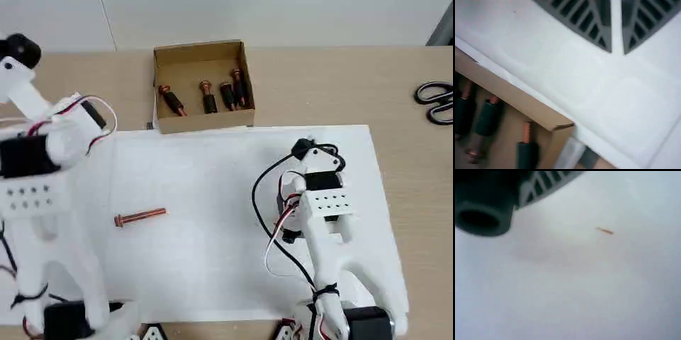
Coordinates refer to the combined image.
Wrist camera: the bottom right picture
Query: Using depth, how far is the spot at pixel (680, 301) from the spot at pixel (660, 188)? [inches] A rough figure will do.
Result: ~5 inches
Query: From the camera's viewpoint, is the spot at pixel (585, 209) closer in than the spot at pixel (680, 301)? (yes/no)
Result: yes
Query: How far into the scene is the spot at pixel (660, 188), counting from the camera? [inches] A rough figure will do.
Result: ~5 inches
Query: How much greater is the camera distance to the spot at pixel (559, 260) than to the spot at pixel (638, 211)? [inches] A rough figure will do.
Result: ~1 inch
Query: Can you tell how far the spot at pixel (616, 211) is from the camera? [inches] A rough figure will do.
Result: ~5 inches
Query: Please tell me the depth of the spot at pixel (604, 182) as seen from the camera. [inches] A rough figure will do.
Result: ~5 inches
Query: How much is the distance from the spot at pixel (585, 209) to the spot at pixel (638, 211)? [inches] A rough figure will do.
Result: ~2 inches
